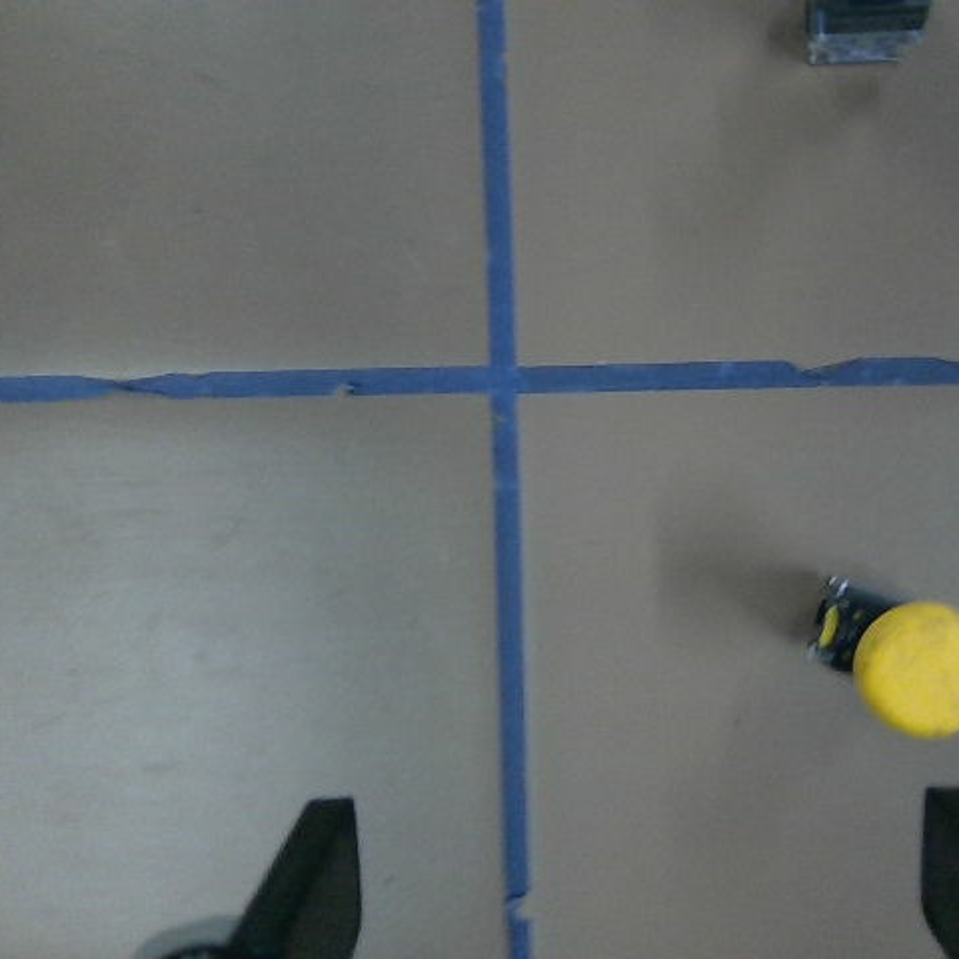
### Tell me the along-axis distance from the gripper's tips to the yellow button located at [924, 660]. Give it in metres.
approx. 0.102m

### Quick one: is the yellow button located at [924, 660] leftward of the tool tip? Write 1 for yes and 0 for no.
0

